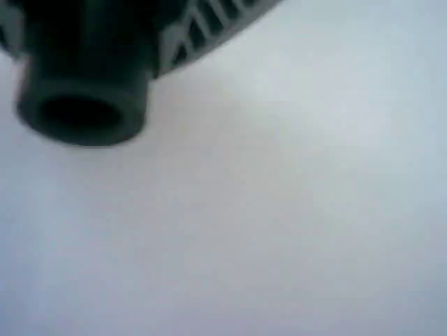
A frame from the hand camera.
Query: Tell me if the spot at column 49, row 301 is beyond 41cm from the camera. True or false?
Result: false
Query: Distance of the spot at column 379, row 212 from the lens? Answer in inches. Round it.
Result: 6in
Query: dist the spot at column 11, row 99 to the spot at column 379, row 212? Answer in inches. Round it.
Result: 7in
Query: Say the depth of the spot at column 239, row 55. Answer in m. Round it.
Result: 0.14m
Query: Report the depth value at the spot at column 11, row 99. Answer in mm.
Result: 150mm
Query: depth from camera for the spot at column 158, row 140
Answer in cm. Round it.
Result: 15cm
